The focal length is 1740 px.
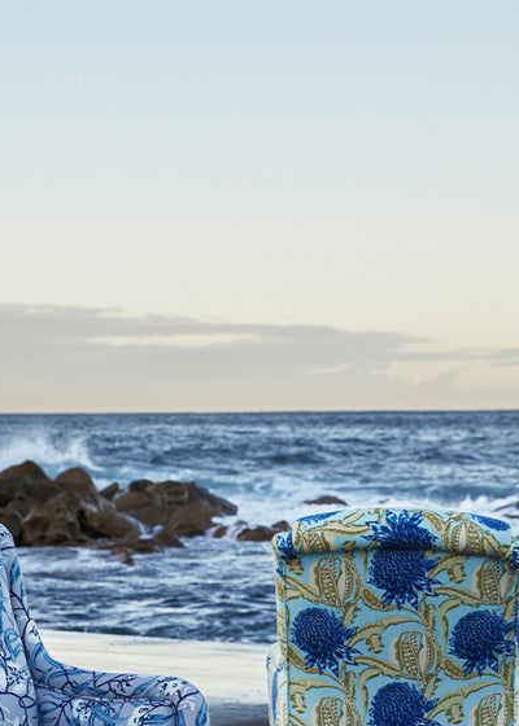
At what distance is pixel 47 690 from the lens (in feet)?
14.4

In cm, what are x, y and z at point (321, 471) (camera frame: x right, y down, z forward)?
(152, 268, 4291)

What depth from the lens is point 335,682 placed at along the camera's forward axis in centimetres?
481

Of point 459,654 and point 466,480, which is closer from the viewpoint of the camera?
point 459,654

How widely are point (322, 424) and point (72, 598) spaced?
194ft

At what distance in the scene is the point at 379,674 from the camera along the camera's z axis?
4.79 m

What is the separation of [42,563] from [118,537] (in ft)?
11.2

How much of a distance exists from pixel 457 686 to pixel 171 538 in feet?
57.9

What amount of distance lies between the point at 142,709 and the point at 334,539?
81 centimetres

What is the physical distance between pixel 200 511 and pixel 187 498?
13.4 ft

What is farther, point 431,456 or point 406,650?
point 431,456

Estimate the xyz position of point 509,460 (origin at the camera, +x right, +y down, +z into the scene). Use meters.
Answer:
(6.66, 2.62, 46.65)

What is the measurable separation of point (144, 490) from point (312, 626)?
24.4 metres

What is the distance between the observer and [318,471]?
4294cm

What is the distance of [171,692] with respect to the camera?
421 centimetres

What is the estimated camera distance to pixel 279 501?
34.7m

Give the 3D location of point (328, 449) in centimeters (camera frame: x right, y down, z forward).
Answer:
(203, 254, 5103)

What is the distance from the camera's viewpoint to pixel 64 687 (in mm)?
4376

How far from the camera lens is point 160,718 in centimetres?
419

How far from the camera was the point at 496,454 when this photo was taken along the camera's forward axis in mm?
49469

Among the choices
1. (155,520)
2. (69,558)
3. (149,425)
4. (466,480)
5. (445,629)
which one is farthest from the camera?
(149,425)

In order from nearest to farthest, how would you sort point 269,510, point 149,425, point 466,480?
point 269,510 → point 466,480 → point 149,425

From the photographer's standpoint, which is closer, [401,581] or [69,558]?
[401,581]
